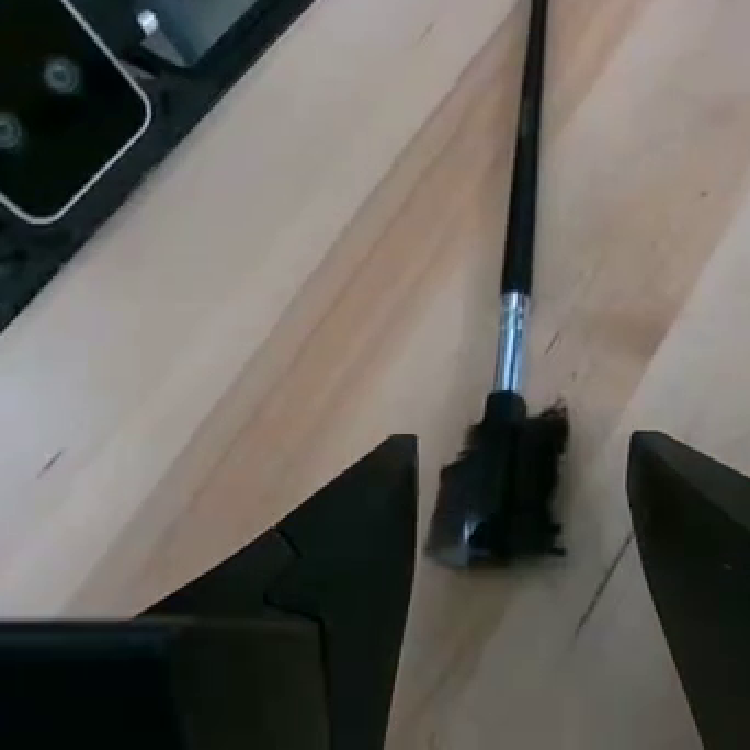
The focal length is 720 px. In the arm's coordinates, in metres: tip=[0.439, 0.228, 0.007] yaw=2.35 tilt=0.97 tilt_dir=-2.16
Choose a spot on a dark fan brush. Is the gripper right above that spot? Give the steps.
Dark fan brush: at (496, 527)
Where the gripper would land: (548, 485)
Error right in the image ≈ -0.008 m
Error up in the image ≈ -0.006 m
Image right, in the arm's axes = (cos(yaw), sin(yaw)) = (cos(2.35), sin(2.35)) = (-0.703, 0.711)
Image up, in the arm's axes = (-sin(yaw), cos(yaw)) = (-0.711, -0.703)
Move = error right × image right + error up × image up = -0.008 × (-0.703, 0.711) + (-0.006) × (-0.711, -0.703) = (0.010, -0.001) m
New position = tip + move = (0.439, 0.228) + (0.010, -0.001) = (0.449, 0.227) m
Length of the move = √(0.010² + (-0.001)²) = 0.010 m
Lined up (within 0.02 m)? 0.010 < 0.02, so yes
